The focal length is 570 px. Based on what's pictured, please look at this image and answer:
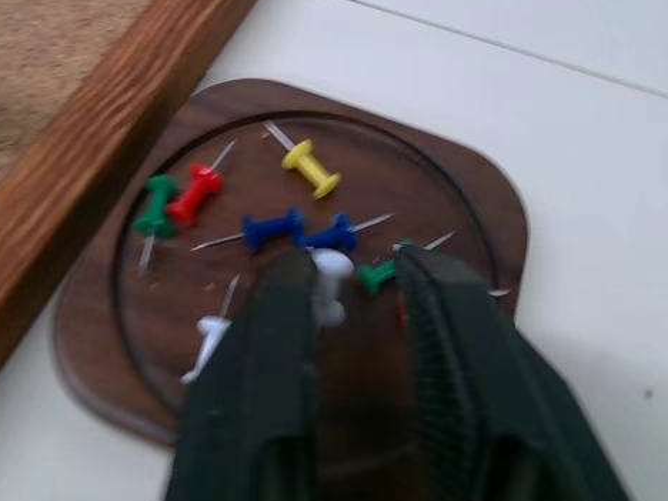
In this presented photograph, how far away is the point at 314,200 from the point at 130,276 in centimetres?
4.6

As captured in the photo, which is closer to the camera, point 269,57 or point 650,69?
point 269,57

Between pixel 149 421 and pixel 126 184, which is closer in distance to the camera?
pixel 149 421

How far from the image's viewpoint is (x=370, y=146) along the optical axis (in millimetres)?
143

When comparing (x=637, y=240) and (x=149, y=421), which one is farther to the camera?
(x=637, y=240)

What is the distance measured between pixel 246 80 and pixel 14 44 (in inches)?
2.49

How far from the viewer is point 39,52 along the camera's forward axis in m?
0.141

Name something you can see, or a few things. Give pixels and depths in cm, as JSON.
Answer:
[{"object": "white pushpin", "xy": [333, 279], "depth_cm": 11.6}, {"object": "dark reddish-brown tray", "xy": [476, 200], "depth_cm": 13.9}]

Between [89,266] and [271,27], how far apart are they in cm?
9.5

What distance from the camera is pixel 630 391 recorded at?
13.2 centimetres

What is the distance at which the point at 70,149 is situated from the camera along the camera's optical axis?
4.94 inches

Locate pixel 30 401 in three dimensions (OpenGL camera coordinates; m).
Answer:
(-0.061, -0.031, -0.110)

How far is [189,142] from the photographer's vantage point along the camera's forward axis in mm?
134

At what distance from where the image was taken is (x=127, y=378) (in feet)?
0.357

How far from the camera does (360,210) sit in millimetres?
135

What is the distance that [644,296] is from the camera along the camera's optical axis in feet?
0.473

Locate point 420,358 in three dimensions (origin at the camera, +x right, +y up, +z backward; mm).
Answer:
(12, -15, -80)
